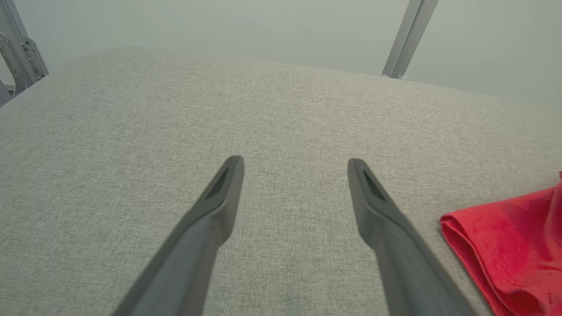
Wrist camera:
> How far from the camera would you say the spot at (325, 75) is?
roughly 36.9 cm
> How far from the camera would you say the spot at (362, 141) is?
roughly 27.0 cm
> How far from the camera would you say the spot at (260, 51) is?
roughly 65.8 cm
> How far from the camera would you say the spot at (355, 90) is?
roughly 34.7 cm
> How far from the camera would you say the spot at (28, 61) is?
roughly 63.1 cm
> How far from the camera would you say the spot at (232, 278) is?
roughly 16.7 cm
